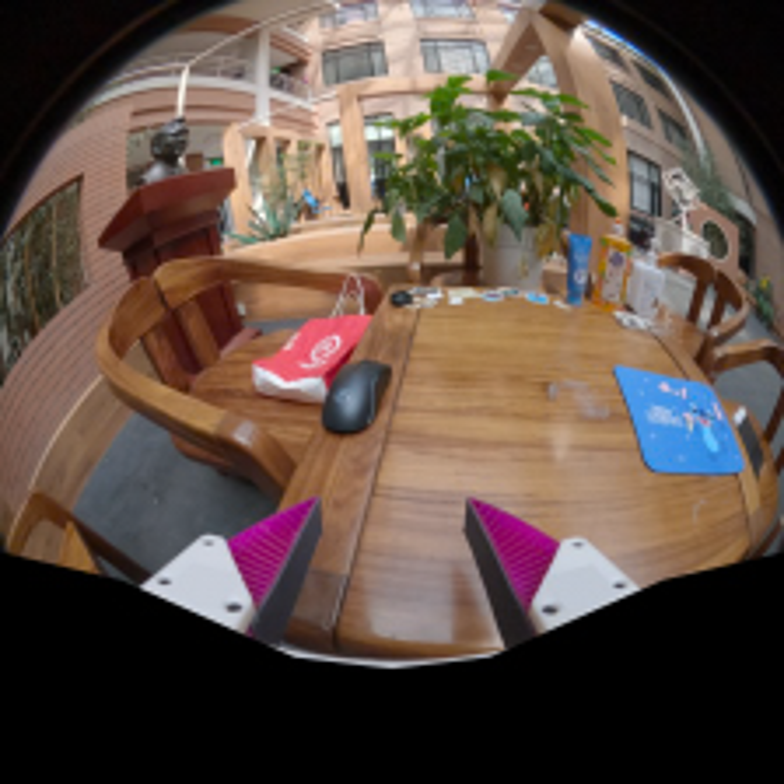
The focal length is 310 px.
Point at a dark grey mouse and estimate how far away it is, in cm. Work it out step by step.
Location: (355, 393)
Edge pixels: (330, 386), (378, 406)
Size in the image = sqrt((378 - 330)**2 + (406 - 386)**2) = 52 px
Physical size ~ 6.0 cm
Depth = focal length * physical size / size in the image = 310 * 6.0 / 52 = 35.8 cm
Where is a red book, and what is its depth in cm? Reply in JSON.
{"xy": [313, 351], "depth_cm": 74.5}
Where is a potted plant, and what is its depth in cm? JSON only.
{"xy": [484, 169], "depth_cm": 74.7}
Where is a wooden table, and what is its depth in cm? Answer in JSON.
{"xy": [491, 439], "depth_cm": 30.8}
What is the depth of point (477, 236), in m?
0.97
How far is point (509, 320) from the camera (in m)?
0.52
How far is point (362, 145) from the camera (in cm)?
344.2
